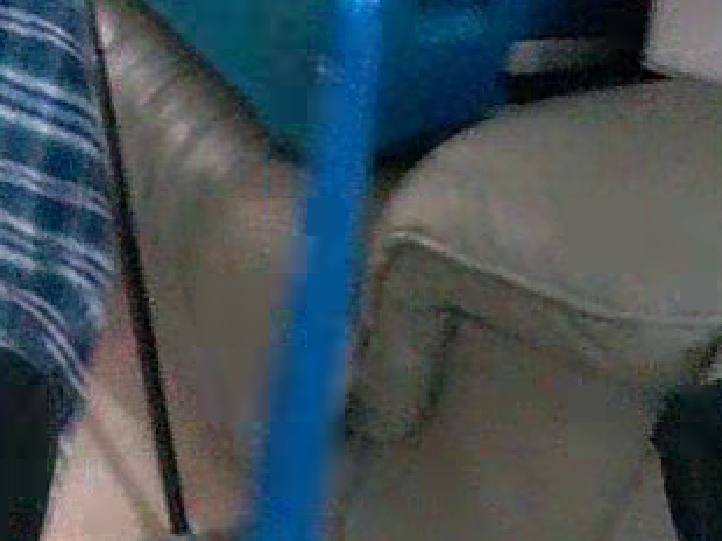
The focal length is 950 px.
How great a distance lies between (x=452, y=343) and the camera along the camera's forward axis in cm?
54.0

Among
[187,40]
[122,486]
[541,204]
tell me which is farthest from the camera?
[122,486]

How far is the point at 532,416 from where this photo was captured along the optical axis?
20.03 inches

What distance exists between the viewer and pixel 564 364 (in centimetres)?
47.9

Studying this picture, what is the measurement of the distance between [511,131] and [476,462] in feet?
0.622

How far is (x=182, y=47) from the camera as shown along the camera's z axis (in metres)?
0.759

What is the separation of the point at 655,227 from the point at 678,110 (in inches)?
4.40

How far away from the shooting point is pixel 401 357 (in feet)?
1.854

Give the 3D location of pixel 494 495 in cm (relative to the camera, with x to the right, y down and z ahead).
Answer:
(7.8, 13.2, 55.0)

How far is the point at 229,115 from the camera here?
2.290 feet

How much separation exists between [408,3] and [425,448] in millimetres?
265

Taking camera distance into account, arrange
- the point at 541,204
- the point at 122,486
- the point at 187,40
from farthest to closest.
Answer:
the point at 122,486 > the point at 187,40 > the point at 541,204

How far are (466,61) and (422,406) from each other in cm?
21.4

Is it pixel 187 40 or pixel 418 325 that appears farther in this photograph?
pixel 187 40

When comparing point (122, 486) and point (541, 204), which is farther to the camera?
point (122, 486)

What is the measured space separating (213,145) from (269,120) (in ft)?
0.202

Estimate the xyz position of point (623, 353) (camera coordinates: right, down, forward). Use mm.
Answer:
(118, 39, 442)

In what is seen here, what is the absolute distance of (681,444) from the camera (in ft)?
0.337

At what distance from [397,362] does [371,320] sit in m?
0.030

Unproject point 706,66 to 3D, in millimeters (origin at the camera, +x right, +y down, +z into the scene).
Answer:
(200, -117, 588)

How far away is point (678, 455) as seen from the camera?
0.102m

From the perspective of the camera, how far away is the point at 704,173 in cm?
48.0
